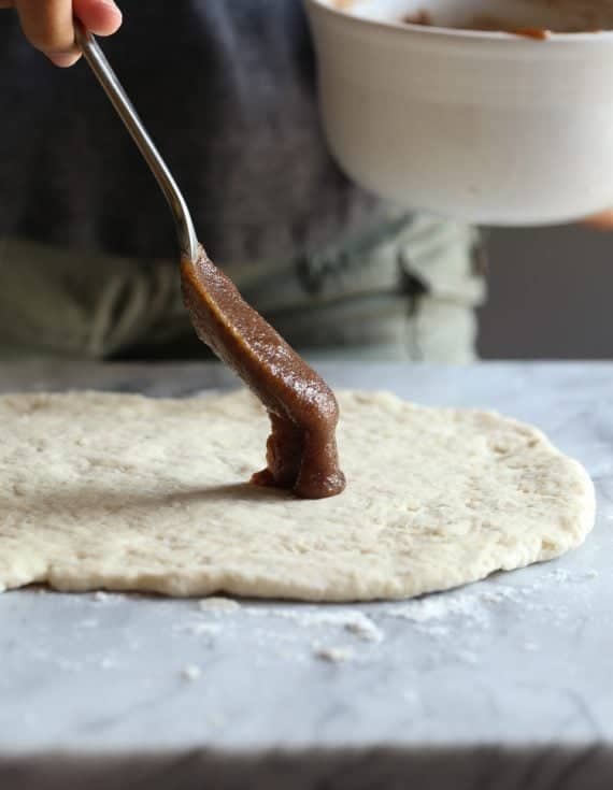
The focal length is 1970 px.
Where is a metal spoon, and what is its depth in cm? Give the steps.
Pixel: (141, 139)
Opposite edges: (76, 20), (197, 257)
Size in the image = √((197 − 76)² + (257 − 20)²) = 266 px
True size ≈ 9.5 cm
Distance from the camera = focal length × true size ÷ size in the image = 1970 × 9.5 ÷ 266 = 70.4 cm
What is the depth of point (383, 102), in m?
0.788
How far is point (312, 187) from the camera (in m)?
0.881
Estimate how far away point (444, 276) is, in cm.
94.2
